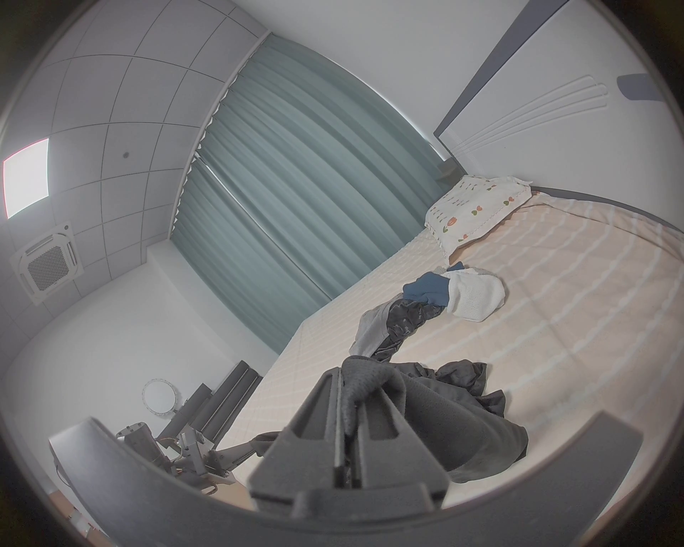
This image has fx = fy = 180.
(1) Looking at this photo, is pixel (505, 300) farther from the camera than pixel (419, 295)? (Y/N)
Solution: N
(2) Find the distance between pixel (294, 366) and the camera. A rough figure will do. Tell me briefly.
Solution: In camera coordinates, pixel (294, 366) has a depth of 1046 mm.
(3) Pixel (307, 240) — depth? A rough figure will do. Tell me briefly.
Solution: The camera is separated from pixel (307, 240) by 1832 mm.
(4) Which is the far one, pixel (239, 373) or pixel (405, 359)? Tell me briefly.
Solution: For pixel (239, 373) versus pixel (405, 359), the deeper object is pixel (239, 373).
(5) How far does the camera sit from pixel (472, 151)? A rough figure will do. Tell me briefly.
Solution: Pixel (472, 151) appears at a camera distance of 690 mm.
